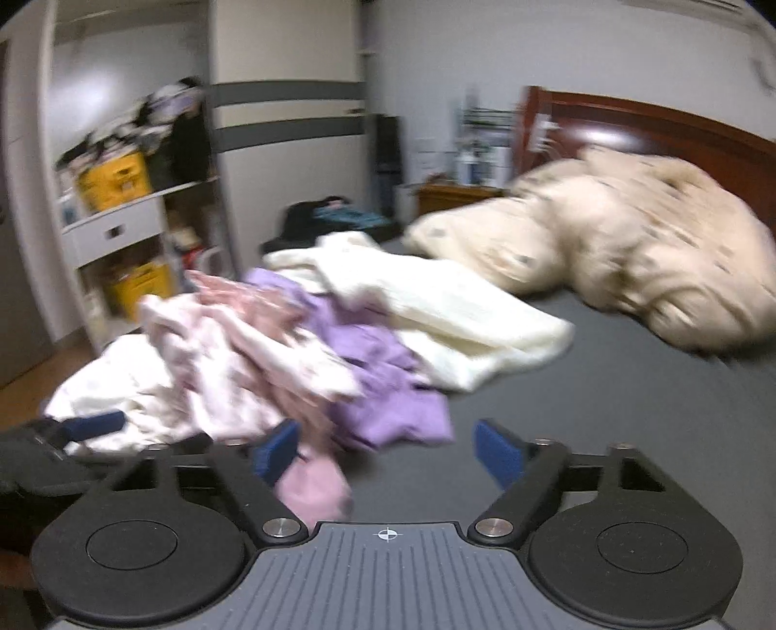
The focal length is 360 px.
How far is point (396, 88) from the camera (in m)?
1.91
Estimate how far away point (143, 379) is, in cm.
32.2
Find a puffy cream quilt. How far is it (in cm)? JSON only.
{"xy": [642, 235], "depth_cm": 48.7}
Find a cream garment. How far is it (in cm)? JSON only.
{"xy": [467, 331], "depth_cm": 43.2}
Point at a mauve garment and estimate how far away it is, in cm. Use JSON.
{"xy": [394, 407], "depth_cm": 35.5}
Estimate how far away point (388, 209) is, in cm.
216.3
